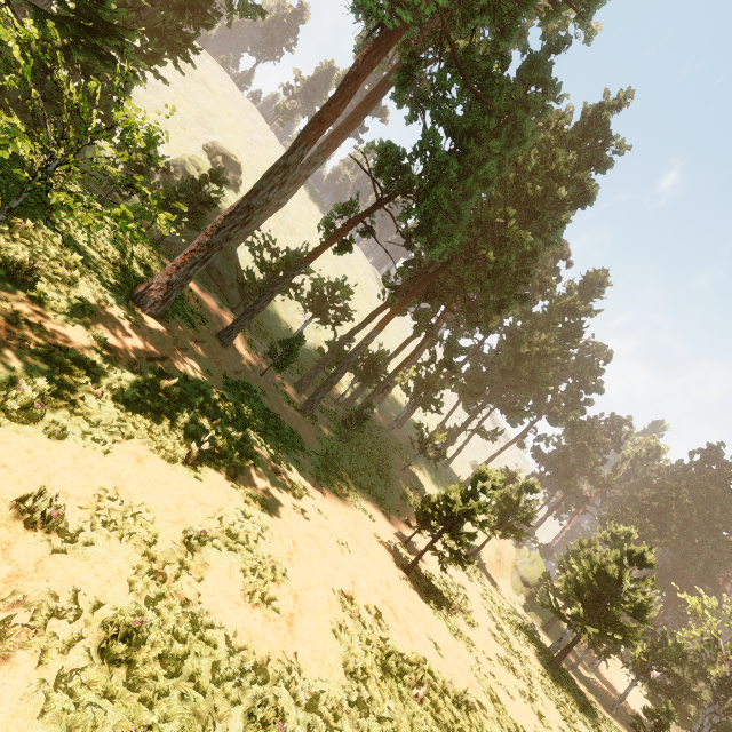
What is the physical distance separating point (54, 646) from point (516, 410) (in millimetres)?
46248

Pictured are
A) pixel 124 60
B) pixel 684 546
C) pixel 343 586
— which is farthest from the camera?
pixel 684 546

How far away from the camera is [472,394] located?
44.2 metres

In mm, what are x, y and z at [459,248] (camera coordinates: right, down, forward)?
(5989, -7532, 23516)

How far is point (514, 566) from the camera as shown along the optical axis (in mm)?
42344

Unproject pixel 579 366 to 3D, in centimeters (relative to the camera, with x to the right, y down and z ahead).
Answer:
(3085, 8, 5294)

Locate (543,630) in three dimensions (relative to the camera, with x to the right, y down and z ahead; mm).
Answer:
(18299, 27242, 37656)

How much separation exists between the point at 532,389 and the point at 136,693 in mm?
51001

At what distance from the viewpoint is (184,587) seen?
6.04 m

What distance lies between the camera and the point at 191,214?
22.7 metres

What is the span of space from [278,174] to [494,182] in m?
12.6

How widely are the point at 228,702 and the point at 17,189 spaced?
48.9ft

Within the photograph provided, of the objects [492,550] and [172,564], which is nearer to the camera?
[172,564]

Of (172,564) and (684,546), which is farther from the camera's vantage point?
(684,546)

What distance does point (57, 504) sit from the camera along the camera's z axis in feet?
18.2

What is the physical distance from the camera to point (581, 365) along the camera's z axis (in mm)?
52812

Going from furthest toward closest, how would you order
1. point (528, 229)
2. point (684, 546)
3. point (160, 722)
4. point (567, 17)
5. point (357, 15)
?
point (684, 546), point (567, 17), point (528, 229), point (357, 15), point (160, 722)

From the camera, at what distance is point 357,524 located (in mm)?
17031

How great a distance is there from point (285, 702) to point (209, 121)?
67.3m

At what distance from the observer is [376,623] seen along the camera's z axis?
9.31 m

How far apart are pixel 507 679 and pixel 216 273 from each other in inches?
1159

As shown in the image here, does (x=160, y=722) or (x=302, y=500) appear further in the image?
(x=302, y=500)

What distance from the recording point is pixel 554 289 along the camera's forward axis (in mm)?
41969
